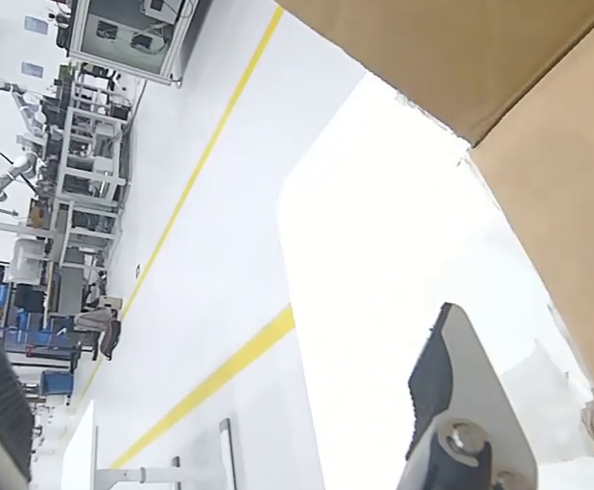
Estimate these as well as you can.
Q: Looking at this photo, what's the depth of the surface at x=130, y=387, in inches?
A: 140.1 in
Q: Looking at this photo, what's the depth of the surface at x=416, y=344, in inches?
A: 17.8 in
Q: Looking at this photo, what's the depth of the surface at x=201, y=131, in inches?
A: 117.0 in
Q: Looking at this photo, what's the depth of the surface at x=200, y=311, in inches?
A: 100.1 in
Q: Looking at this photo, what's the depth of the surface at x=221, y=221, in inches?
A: 97.6 in
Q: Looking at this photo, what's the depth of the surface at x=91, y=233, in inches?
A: 196.8 in
